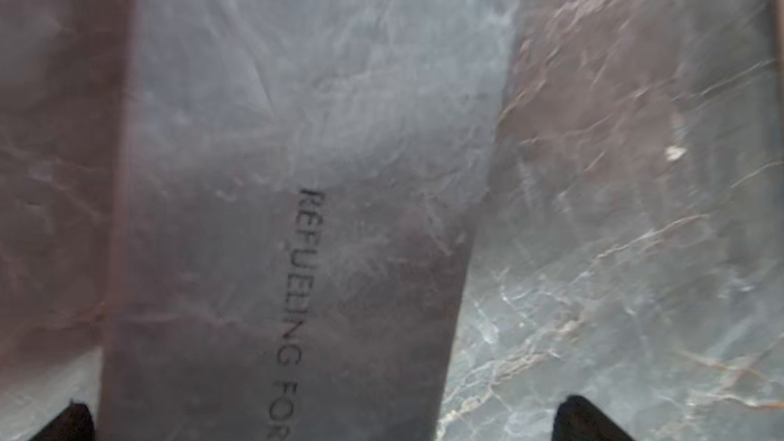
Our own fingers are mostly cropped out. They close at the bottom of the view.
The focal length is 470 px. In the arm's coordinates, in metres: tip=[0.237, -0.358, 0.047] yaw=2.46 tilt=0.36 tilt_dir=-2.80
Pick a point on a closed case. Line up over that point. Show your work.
Closed case: at (300, 178)
Going straight down, the gripper lands at: (327, 422)
Gap right in the picture ≈ -0.005 m
Gap up in the picture ≈ 0.049 m
Picture right, in the arm's axes = (cos(yaw), sin(yaw)) = (cos(2.46), sin(2.46)) = (-0.777, 0.630)
Picture up, in the arm's axes = (-sin(yaw), cos(yaw)) = (-0.630, -0.777)
Move = gap right * picture right + gap up * picture up = -0.005 * (-0.777, 0.630) + 0.049 * (-0.630, -0.777) = (-0.027, -0.041) m
New position = tip + move = (0.237, -0.358) + (-0.027, -0.041) = (0.210, -0.399) m
Distance to move = sqrt((-0.027)^2 + (-0.041)^2) = 0.049 m
Lined up before moving (within 0.02 m)? 0.049 >= 0.02, so no
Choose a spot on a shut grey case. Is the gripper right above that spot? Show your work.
Shut grey case: at (300, 108)
Going straight down, the gripper lands at: (327, 422)
Gap right in the picture ≈ -0.004 m
Gap up in the picture ≈ 0.061 m
Picture right, in the arm's axes = (cos(yaw), sin(yaw)) = (cos(2.46), sin(2.46)) = (-0.777, 0.630)
Picture up, in the arm's axes = (-sin(yaw), cos(yaw)) = (-0.630, -0.777)
Move = gap right * picture right + gap up * picture up = -0.004 * (-0.777, 0.630) + 0.061 * (-0.630, -0.777) = (-0.035, -0.050) m
New position = tip + move = (0.237, -0.358) + (-0.035, -0.050) = (0.202, -0.408) m
Distance to move = sqrt((-0.035)^2 + (-0.050)^2) = 0.061 m
Lined up (within 0.02 m)? 0.061 >= 0.02, so no
